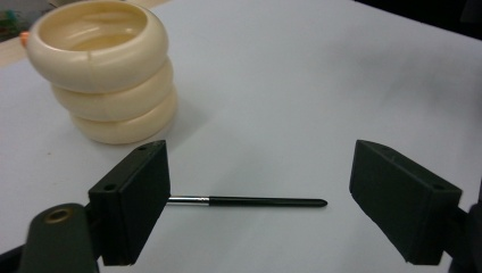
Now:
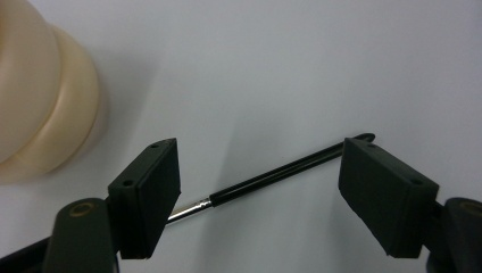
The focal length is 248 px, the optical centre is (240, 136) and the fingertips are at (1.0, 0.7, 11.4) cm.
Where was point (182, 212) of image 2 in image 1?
[184, 197]
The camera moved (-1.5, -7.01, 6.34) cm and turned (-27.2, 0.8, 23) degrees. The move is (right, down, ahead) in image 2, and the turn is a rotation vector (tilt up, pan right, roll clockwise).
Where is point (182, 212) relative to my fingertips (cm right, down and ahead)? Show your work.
Same point in image 1: (184, 197)
Lens distortion: small
Without the rotation = (184, 197) rotated by (27.2, -0.8, -23) degrees = (186, 98)
Shift in y = 98 - 212 = -114 px
Pixels from centre = 98 - 136 = -38 px
Depth = (focal length * move down - pixels from centre * move ahead) / shift = (248 * (-7.01) - (-38) * 6.34) / (-114) = (-1738.48 - (-240.92)) / (-114) = -1497.56 / (-114) = 13.1 cm
Right of the camera = (x - centre x) * depth / focal length = (182 - 240) * 13.1 / 248 = -3.1 cm
Down from the camera = (y - centre y) * depth / focal length = (212 - 136) * 13.1 / 248 = 4.0 cm
Offset = (right, down, depth) - fingertips = (-3.1, 4.0, 13.1) - (1.0, 0.7, 11.4) = (-4.1, 3.3, 1.7) cm
Between the fingers? no
